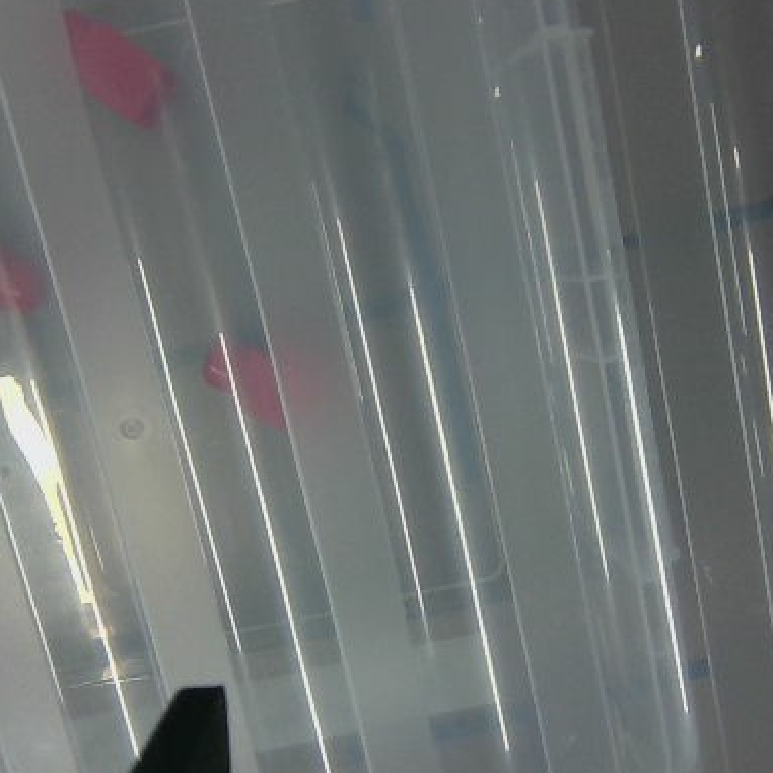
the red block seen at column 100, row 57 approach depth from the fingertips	30.4 centimetres
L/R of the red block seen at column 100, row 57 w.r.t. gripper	left
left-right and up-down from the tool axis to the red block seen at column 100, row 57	left by 17.5 centimetres and up by 17.7 centimetres
